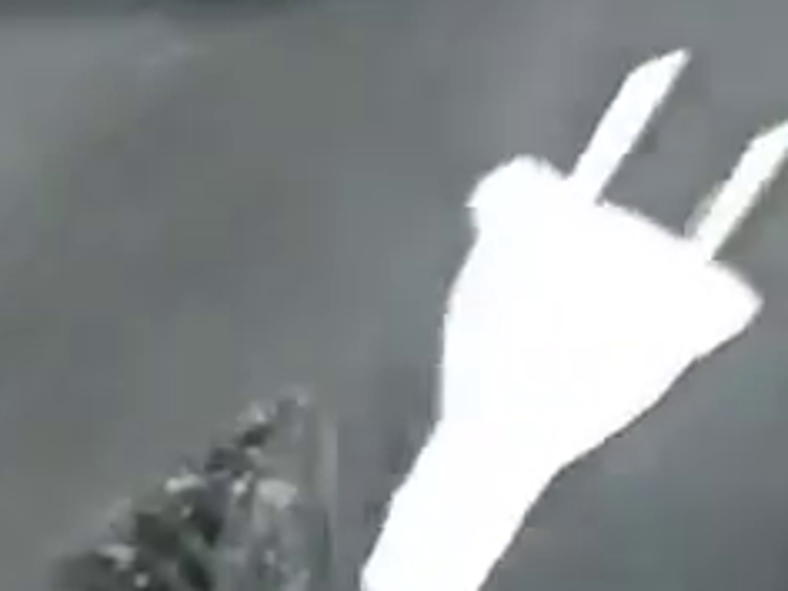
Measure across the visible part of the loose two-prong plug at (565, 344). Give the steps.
Actual size ≈ 2.2 cm
Edges: (472, 249), (635, 416)
Apparent size = sqrt((635 - 472)^2 + (416 - 249)^2) = 233 px
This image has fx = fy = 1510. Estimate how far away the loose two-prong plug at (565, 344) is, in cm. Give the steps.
Distance from the camera = focal length * actual size / apparent size = 1510 * 2.2 / 233 = 14.3 cm
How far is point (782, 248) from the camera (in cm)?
13.8
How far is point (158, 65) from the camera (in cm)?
12.7
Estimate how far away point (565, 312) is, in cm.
13.5
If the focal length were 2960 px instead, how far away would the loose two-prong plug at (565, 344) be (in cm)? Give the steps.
Distance from the camera = focal length * actual size / apparent size = 2960 * 2.2 / 233 = 27.9 cm
